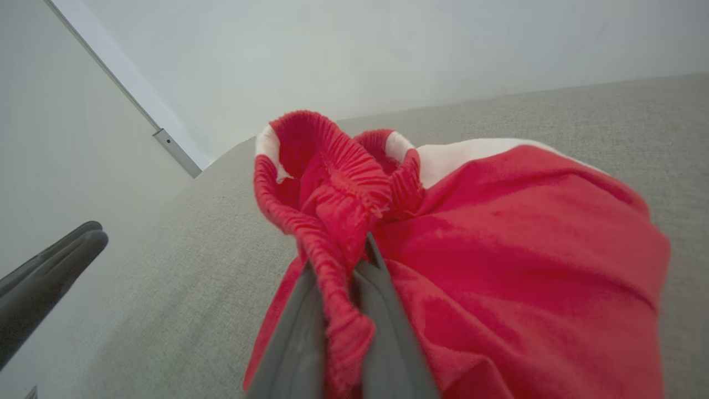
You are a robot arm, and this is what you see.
Comparing the surface at (x=76, y=328) and the surface at (x=541, y=54), the more distant object is the surface at (x=541, y=54).
The image puts the surface at (x=234, y=377) at a depth of 14.4 cm.
The depth of the surface at (x=457, y=114) exceeds that of the surface at (x=626, y=159) by 12.8 cm.
